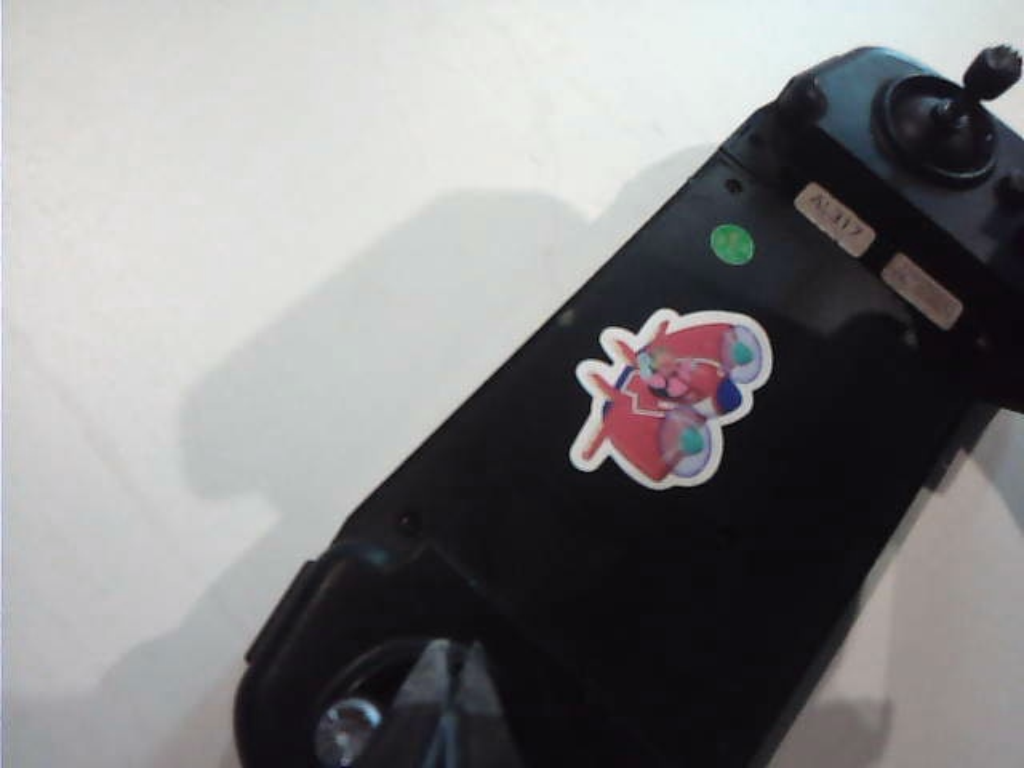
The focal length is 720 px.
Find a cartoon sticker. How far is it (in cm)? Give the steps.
Location: (680, 380)
Edges: (589, 392), (750, 405)
Span in pixels = √((750 - 589)² + (405 - 392)²) = 162 px
Actual span ≈ 3.4 cm
Depth = focal length × actual span / span in pixels = 720 × 3.4 / 162 = 15.1 cm
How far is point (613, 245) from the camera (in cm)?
17.9
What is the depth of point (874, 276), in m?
0.168
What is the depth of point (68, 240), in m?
0.143
